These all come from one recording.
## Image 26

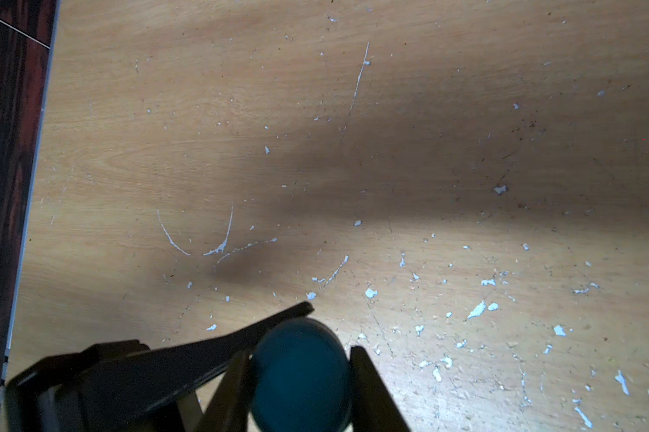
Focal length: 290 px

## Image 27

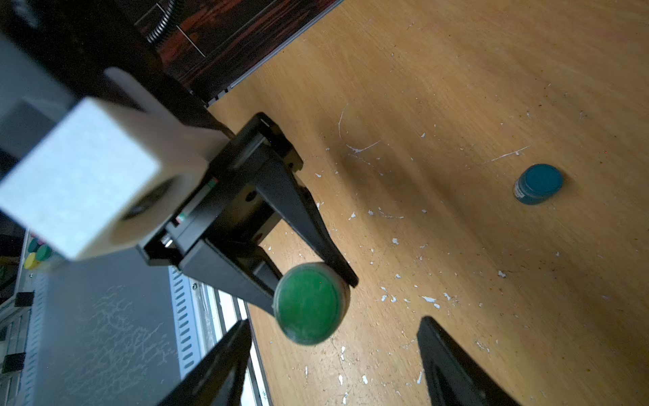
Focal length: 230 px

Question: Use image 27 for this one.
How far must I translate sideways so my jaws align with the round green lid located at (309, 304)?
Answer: left: 0.009 m

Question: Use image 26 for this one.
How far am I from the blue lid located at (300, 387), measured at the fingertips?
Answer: 0.012 m

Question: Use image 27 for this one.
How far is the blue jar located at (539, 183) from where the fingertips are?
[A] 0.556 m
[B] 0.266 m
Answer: [B] 0.266 m

